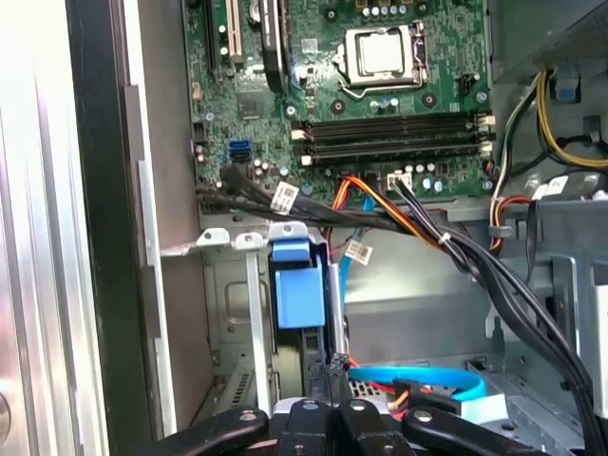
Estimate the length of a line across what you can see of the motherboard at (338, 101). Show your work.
Actual size ≈ 24.5 cm
Opposite edges: (191, 101), (489, 101)
Size in pixels = 489 - 191 = 298 px
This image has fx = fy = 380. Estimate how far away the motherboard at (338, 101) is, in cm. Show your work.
Distance = focal length · actual size / size in pixels = 380 · 24.5 / 298 = 31.2 cm
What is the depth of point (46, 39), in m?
0.320
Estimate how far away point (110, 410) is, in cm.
15.5
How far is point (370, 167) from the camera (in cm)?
30.4
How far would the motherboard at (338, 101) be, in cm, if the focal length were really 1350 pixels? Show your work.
Distance = focal length · actual size / size in pixels = 1350 · 24.5 / 298 = 111.0 cm
